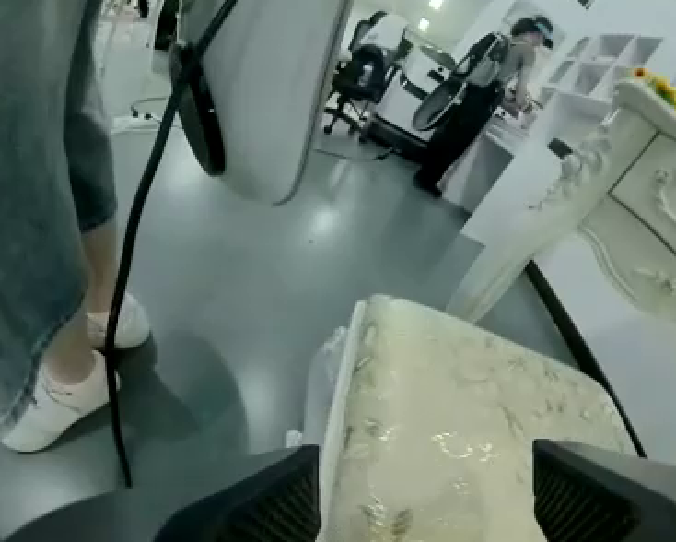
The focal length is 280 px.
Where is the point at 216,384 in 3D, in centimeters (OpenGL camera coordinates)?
(-24.2, -20.5, -52.3)

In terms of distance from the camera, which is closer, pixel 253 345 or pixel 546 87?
pixel 253 345

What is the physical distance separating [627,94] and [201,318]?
0.858 m

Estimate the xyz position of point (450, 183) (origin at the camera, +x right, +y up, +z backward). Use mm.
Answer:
(825, 705, -2024)

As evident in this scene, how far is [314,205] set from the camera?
3.984ft

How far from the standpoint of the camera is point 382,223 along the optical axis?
4.284 ft

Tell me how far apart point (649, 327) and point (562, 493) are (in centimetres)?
158.8

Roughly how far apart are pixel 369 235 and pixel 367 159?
1.088 meters

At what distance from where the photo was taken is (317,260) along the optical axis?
3.059 feet

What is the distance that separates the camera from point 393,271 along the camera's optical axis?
1032 mm

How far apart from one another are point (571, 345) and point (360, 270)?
1.233 m

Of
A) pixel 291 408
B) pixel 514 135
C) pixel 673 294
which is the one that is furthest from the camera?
pixel 514 135

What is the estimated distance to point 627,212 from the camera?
0.242 m

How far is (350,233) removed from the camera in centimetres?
114.2

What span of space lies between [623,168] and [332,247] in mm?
869

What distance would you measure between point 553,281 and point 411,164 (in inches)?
64.01

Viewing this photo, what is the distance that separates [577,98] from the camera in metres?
1.359

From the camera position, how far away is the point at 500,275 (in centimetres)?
38.7

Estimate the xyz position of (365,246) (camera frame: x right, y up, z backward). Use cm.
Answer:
(10.5, 9.8, -110.8)

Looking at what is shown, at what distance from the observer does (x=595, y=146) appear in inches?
10.47

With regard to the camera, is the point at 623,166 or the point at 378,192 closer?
the point at 623,166

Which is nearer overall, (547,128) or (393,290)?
(393,290)

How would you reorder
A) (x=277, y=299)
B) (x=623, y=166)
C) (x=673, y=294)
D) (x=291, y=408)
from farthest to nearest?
(x=277, y=299)
(x=291, y=408)
(x=623, y=166)
(x=673, y=294)
